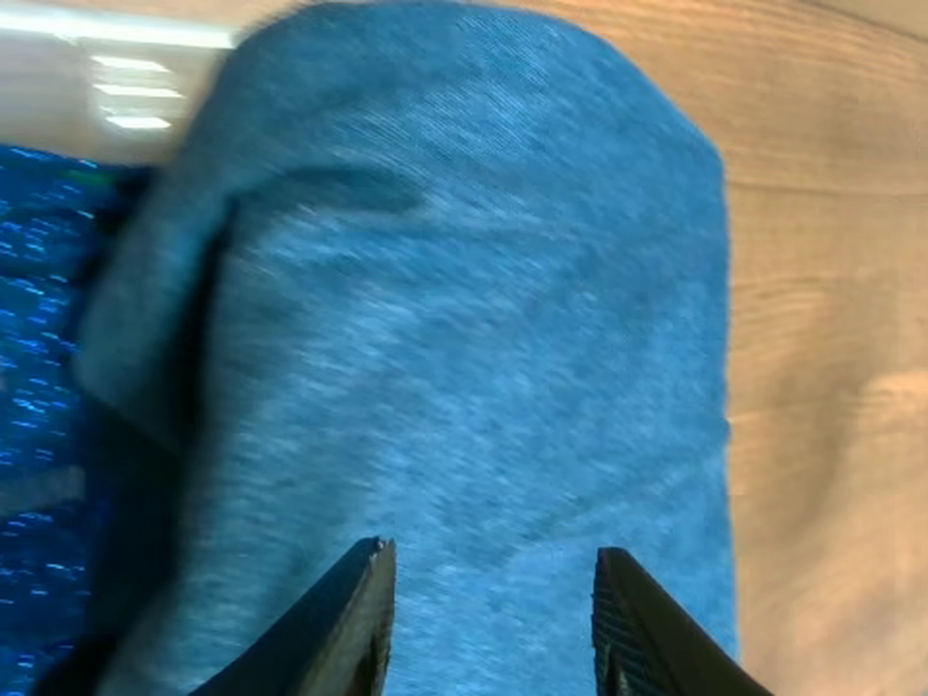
Q: How far forward, along the gripper's axis, is the blue cloth at (x=406, y=321) from the tips of the jaws in centimeters? Format: JSON
A: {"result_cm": 10.0}
Q: how much do we shift the wrist sideways to center the fingers on the blue cloth at (x=406, y=321)
(in centimeters) Format: JSON Positive means right.
A: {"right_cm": -2.4}
